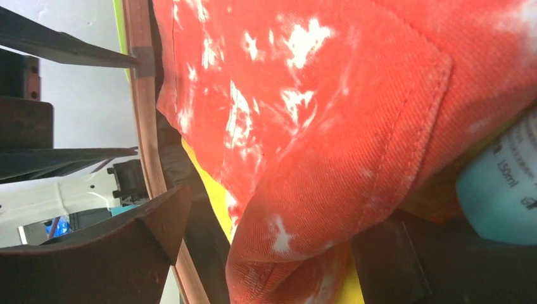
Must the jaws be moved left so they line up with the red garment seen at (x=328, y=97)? No.
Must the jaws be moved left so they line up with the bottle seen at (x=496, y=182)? No.
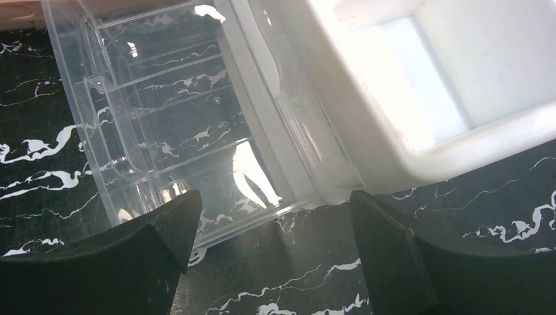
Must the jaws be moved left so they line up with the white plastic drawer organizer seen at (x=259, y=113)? Yes.
